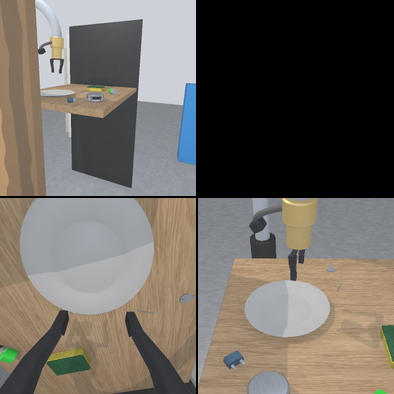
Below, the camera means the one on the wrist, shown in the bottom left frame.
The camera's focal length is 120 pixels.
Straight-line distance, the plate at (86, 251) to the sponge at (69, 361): 29.3 cm.
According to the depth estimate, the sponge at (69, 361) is 33.3 cm from the camera.
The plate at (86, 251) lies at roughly 21.0 cm from the camera.
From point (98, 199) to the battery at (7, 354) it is 40.3 cm.
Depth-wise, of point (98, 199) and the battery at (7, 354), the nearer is point (98, 199).
